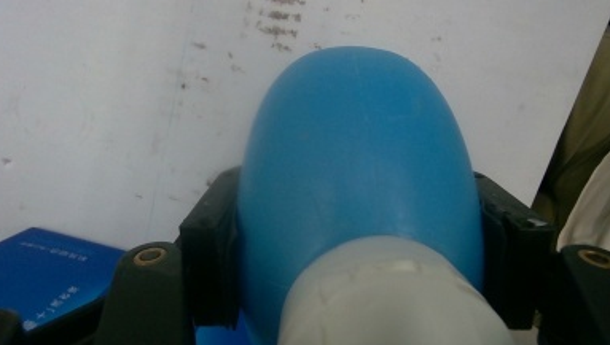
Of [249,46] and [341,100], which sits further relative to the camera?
[249,46]

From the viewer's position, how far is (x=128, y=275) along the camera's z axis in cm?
6.6

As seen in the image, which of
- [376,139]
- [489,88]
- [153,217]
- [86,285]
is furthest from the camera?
[153,217]

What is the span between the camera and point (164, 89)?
260 mm

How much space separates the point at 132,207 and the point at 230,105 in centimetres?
11.3

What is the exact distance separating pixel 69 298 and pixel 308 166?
21.7 cm

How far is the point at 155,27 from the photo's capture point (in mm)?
250

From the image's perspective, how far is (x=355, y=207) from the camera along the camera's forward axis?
73 millimetres

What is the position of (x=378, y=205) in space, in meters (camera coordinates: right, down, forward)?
(0.015, 0.007, 0.073)

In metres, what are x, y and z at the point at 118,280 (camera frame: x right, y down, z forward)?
(-0.034, 0.020, 0.065)

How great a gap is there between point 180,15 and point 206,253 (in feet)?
0.746

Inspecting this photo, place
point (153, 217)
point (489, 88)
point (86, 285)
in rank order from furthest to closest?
point (153, 217) → point (489, 88) → point (86, 285)

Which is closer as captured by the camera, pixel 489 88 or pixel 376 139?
pixel 376 139

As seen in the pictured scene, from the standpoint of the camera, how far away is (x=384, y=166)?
0.249ft

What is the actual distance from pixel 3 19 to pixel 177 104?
0.132m

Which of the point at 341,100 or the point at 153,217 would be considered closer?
the point at 341,100

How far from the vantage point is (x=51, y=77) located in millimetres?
258

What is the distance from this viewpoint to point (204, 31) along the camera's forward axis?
25.1cm

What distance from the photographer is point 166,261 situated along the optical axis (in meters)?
0.071

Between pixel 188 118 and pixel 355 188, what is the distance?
0.219 metres

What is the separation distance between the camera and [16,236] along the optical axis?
10.41 inches

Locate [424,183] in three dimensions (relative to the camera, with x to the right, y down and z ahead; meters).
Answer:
(0.027, 0.002, 0.077)

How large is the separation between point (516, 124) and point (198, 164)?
0.252 metres
